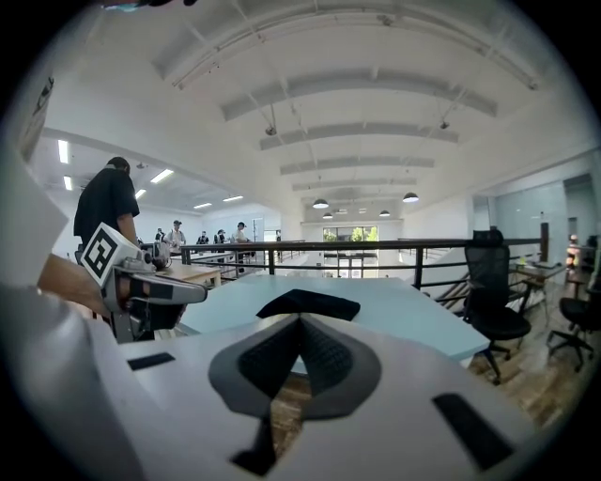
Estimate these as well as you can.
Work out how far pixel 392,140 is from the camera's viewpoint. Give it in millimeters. About 3137 millimeters
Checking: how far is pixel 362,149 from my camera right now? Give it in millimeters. About 3836 millimeters
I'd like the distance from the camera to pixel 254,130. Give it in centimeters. About 290.6 centimeters
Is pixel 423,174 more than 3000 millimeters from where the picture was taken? Yes
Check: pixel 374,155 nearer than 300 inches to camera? Yes
